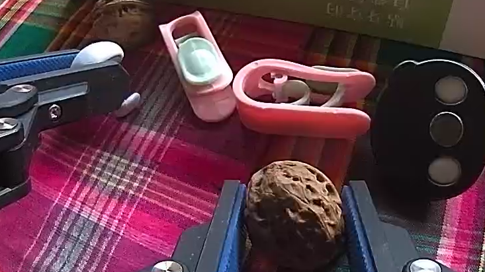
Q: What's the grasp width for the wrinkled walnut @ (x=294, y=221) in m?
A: 0.026 metres
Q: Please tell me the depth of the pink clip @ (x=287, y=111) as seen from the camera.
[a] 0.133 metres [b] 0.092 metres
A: [a]
